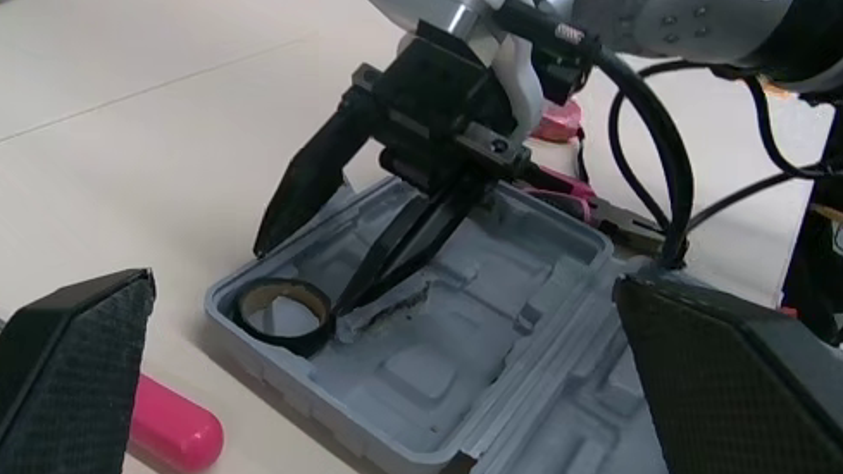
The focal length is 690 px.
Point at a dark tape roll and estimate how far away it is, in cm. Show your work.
Position in the image: (256, 295)
Opposite edges: (236, 294), (333, 330)
Span in the image = √((333 - 236)² + (330 - 294)²) = 103 px
Real span ≈ 4.4 cm
Distance = focal length × real span / span in the image = 690 × 4.4 / 103 = 29.5 cm
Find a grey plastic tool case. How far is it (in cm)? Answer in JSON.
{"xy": [493, 361], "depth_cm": 29.5}
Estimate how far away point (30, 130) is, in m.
0.41
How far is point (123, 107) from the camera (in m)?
0.44
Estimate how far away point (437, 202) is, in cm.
28.1
